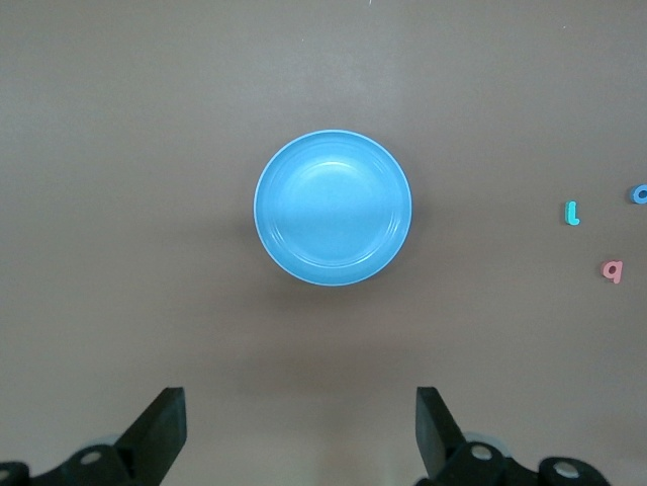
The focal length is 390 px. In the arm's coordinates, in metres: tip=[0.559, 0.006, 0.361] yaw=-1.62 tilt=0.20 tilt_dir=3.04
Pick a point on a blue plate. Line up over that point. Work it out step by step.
Blue plate: pixel (334, 197)
Going straight down, the gripper lands at: (320, 215)
Offset right in the picture ≈ 0.017 m
Offset up in the picture ≈ 0.023 m
Picture right, in the arm's axes = (cos(yaw), sin(yaw)) = (cos(-1.62), sin(-1.62)) = (-0.049, -0.999)
Picture up, in the arm's axes = (-sin(yaw), cos(yaw)) = (0.999, -0.049)
Move = offset right × picture right + offset up × picture up = 0.017 × (-0.049, -0.999) + 0.023 × (0.999, -0.049) = (0.022, -0.018) m
Target = tip + move = (0.559, 0.006) + (0.022, -0.018) = (0.581, -0.012) m
Distance to move = √(0.022² + (-0.018)²) = 0.028 m
Already lined up (within 0.02 m)? 0.028 ≥ 0.02, so no
